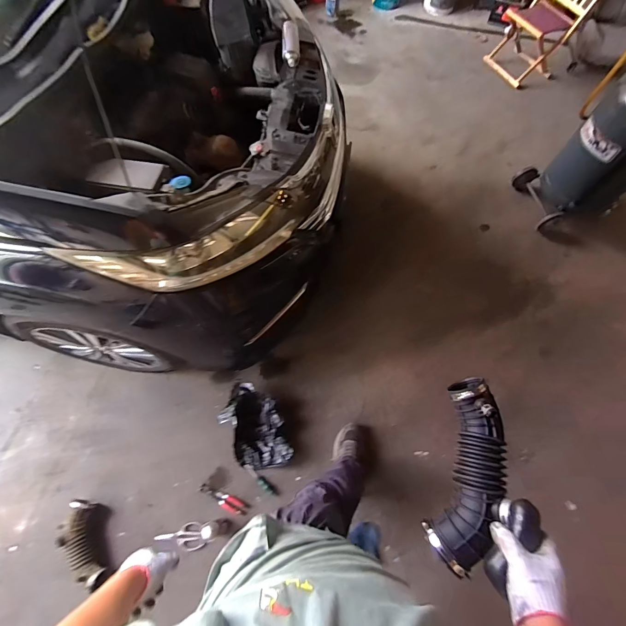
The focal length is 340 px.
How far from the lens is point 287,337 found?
1575mm

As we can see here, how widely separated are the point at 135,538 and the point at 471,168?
2.507 m

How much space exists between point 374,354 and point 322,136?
958 mm

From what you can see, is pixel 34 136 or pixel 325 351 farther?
pixel 325 351

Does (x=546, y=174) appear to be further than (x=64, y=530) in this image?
Yes

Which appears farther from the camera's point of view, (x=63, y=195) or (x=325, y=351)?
(x=325, y=351)

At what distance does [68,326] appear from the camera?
3.889 ft

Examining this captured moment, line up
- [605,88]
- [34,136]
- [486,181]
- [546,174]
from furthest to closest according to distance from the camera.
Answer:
[486,181] > [546,174] > [605,88] > [34,136]

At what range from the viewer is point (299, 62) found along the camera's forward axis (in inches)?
49.56

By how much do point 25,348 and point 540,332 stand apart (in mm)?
2744

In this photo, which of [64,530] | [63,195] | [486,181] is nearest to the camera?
[63,195]

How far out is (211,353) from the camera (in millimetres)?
1386

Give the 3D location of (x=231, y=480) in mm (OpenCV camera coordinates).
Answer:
(-343, 703, 1423)

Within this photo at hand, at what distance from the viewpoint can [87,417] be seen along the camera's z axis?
1.523 metres

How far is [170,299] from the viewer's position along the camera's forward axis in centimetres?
118.6

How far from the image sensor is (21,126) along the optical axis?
2.849 ft

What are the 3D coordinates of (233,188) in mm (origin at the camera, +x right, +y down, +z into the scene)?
(-234, -366, 999)

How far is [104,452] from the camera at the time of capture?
1514 mm

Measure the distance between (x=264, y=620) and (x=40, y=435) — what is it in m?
1.658

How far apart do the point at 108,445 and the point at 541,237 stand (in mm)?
2502

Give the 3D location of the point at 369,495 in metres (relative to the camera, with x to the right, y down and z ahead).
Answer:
(0.242, 0.781, 1.452)

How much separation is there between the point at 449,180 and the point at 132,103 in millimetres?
1726

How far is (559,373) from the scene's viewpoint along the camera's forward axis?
1.861m
